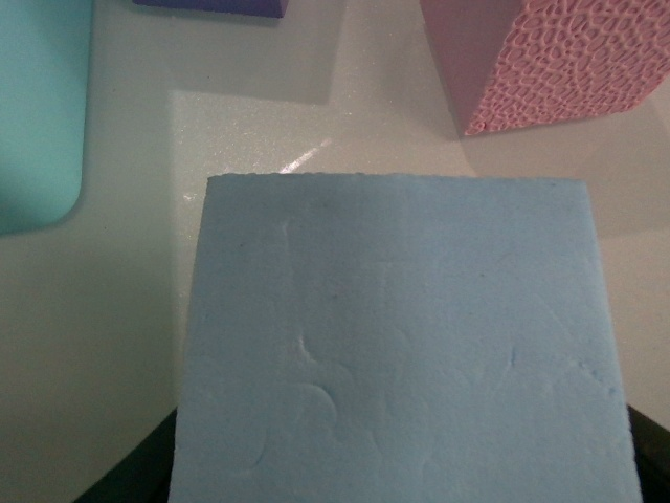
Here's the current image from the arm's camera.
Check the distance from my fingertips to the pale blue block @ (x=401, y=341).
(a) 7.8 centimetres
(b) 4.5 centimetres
b
